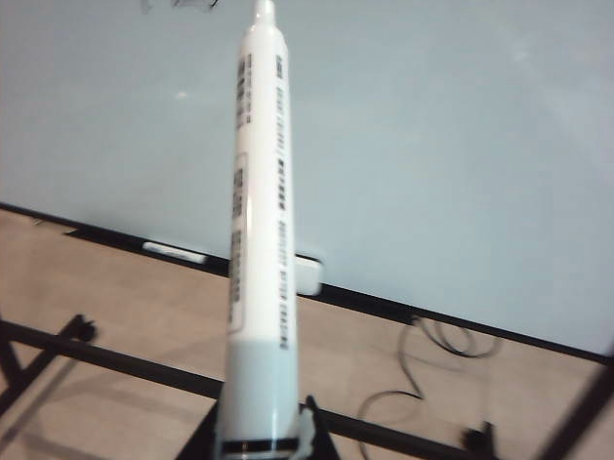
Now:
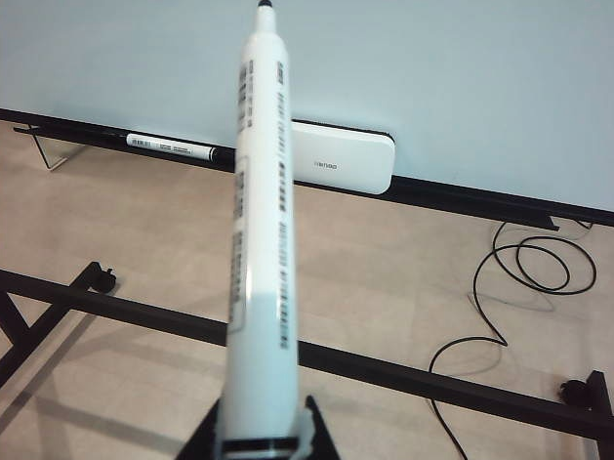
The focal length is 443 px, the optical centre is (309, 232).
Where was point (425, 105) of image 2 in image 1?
[343, 248]
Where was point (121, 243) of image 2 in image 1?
[101, 297]
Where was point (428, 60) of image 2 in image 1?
[344, 226]
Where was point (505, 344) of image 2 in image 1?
[421, 398]
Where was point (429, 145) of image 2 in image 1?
[346, 269]
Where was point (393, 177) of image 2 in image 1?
[323, 284]
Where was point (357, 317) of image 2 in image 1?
[305, 371]
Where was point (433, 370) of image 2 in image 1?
[364, 418]
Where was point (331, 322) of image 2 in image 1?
hidden
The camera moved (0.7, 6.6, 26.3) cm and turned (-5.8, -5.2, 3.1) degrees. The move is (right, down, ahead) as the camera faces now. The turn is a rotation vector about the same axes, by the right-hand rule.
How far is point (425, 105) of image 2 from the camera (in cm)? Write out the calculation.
Same point in image 1: (343, 248)
Lens distortion: small
Corrected for the turn = (343, 248) rotated by (5.8, 5.2, -3.1) degrees = (384, 200)
Shift in y = 200 − 105 = 95 px
Pixels from centre = 200 − 232 = -32 px
Depth = (focal length × move down − pixels from centre × move ahead) ÷ shift = (443 × 6.6 − (-32) × 26.3) ÷ 95 = (2923.8 − (-841.6)) ÷ 95 = 3765.4 ÷ 95 = 39.6 cm
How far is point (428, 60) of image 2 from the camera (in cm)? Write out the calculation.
Same point in image 1: (344, 226)
Lens distortion: small
Corrected for the turn = (344, 226) rotated by (5.8, 5.2, -3.1) degrees = (384, 178)
Shift in y = 178 − 60 = 118 px
Pixels from centre = 178 − 232 = -54 px
Depth = (focal length × move down − pixels from centre × move ahead) ÷ shift = (443 × 6.6 − (-54) × 26.3) ÷ 118 = (2923.8 − (-1420.2)) ÷ 118 = 4344 ÷ 118 = 36.8 cm
